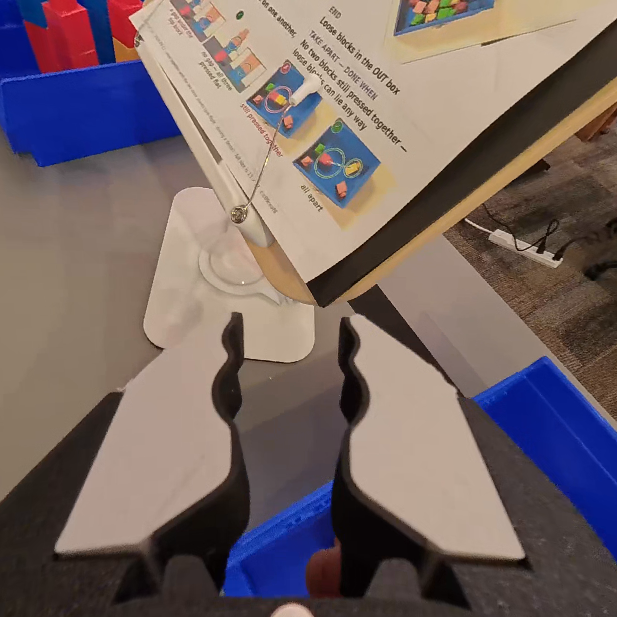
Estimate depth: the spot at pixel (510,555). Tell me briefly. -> It's roughly 59mm from the lens.
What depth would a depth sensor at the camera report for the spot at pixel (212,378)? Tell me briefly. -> Close to 93mm.
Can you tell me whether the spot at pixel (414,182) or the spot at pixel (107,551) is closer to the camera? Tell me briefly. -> It's the spot at pixel (107,551).
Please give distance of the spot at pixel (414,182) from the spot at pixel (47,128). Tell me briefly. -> Somewhere around 423mm.
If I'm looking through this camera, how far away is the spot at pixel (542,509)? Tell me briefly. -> Roughly 67mm.
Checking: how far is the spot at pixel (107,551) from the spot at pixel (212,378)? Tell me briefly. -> Straight line: 43mm.
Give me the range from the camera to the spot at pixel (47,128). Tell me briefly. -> Roughly 441mm from the viewpoint.
